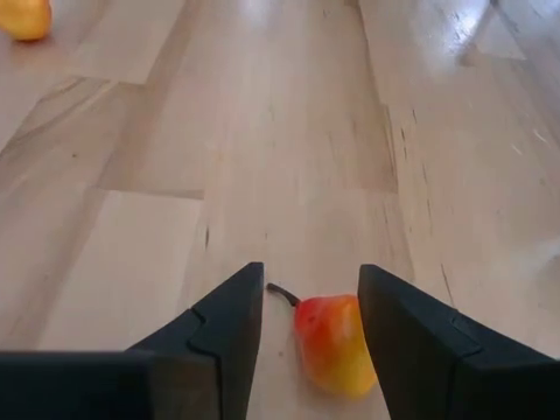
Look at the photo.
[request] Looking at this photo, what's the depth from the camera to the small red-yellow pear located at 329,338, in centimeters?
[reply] 11.2cm
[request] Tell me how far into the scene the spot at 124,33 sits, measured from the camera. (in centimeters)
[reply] 24.5cm
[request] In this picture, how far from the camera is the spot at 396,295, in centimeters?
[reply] 8.2cm
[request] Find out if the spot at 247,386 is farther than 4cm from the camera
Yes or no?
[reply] yes
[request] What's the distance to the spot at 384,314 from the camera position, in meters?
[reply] 0.086m
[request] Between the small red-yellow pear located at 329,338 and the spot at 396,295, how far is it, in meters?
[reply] 0.037m
